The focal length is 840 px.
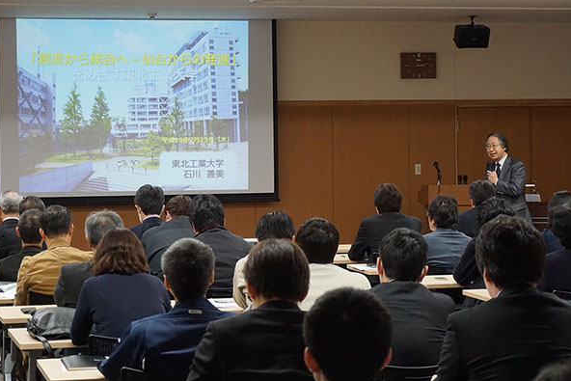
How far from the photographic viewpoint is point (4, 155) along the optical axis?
33.9ft

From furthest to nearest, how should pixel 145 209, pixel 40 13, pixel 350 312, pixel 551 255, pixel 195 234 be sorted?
1. pixel 40 13
2. pixel 145 209
3. pixel 195 234
4. pixel 551 255
5. pixel 350 312

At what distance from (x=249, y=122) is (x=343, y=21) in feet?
6.25

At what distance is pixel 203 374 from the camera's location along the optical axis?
2.43 meters

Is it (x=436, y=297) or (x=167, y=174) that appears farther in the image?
(x=167, y=174)

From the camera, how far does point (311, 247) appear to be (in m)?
4.23

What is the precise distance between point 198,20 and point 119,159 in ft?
6.64

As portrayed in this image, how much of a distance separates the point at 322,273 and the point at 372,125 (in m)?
7.65

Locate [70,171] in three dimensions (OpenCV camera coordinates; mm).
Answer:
(-2685, -241, 10534)

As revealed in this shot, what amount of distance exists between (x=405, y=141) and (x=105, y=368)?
8930 mm

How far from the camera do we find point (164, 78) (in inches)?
421

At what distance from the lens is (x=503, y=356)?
2428 mm

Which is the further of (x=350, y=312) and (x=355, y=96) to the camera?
(x=355, y=96)

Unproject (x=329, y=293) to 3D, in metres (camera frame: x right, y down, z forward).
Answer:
(0.10, 0.23, 1.85)

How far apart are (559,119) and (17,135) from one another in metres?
7.42

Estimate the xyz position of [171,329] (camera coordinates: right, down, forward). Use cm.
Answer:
(-41, 49, 300)

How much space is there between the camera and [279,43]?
11136 millimetres

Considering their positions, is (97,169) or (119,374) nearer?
(119,374)

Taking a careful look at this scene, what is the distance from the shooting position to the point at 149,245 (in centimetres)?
610

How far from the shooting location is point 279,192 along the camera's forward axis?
37.1 ft

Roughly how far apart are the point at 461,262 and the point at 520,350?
2.88m

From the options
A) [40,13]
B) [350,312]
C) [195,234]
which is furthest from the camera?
[40,13]

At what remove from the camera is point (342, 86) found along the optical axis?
1138 centimetres
